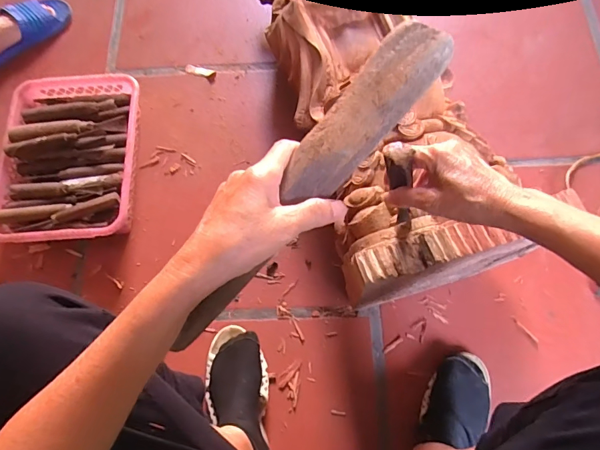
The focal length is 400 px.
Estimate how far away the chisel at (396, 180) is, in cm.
44.8
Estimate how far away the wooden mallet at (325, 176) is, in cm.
32.5
